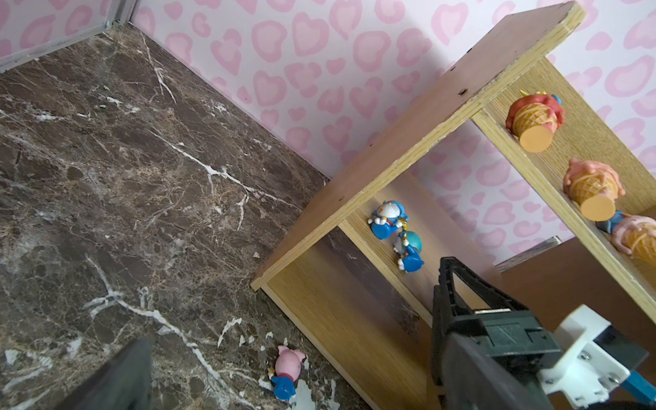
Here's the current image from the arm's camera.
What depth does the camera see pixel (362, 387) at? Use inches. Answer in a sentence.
In camera coordinates, pixel (362, 387) has a depth of 16.8 inches.
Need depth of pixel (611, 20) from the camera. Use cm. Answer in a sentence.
Looking through the camera, pixel (611, 20) is about 54.0 centimeters away.
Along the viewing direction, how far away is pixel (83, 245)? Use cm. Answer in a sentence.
The distance between the lens and pixel (83, 245) is 29.1 centimeters.
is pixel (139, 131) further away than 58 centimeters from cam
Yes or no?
no
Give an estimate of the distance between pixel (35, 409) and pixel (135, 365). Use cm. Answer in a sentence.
In the real scene, pixel (35, 409) and pixel (135, 365) are separated by 23.6 centimeters, point to point.
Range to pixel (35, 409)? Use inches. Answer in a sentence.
The distance from the camera to pixel (35, 409) is 8.6 inches.
